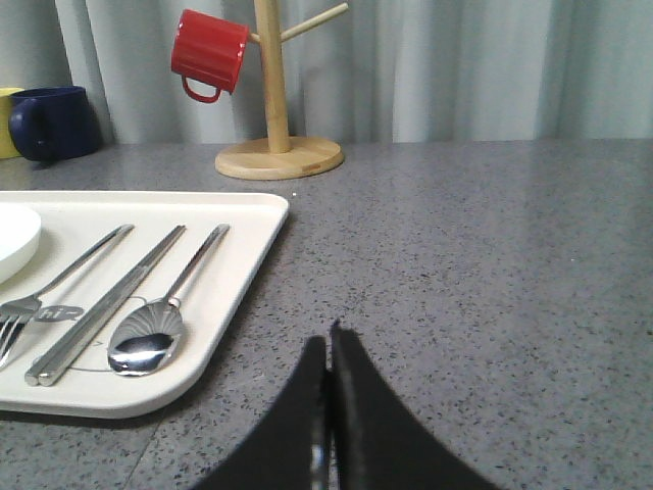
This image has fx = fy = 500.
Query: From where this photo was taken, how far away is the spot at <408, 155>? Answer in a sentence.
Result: The camera is separated from the spot at <408, 155> by 23 in.
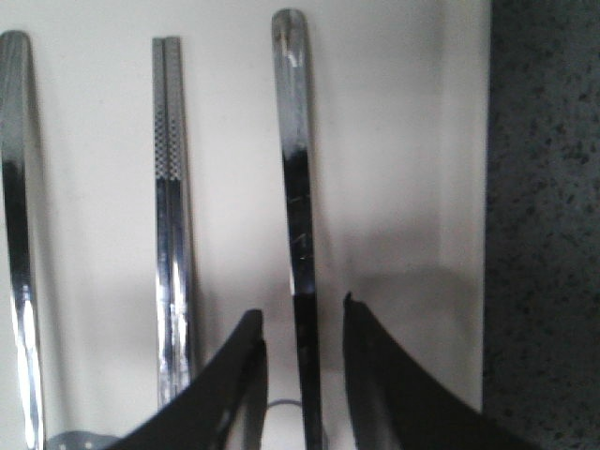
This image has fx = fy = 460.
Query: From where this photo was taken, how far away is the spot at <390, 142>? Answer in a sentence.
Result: The camera is separated from the spot at <390, 142> by 5 in.
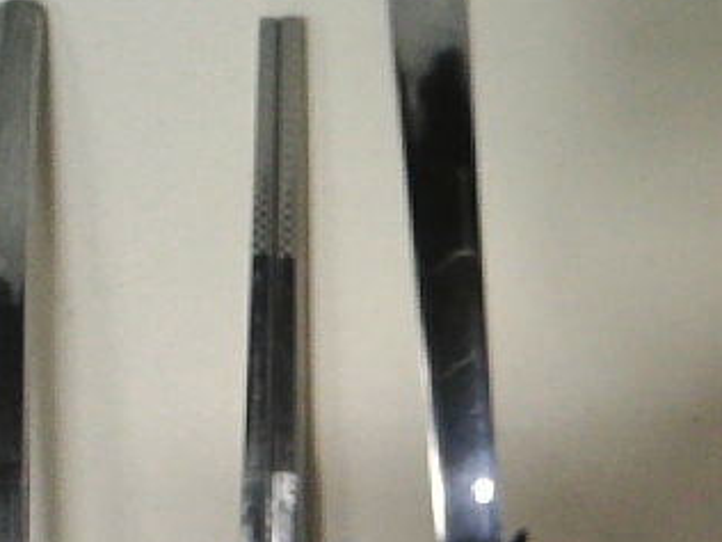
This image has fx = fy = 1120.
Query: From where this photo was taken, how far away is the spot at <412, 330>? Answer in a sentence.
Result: The camera is separated from the spot at <412, 330> by 7 in.
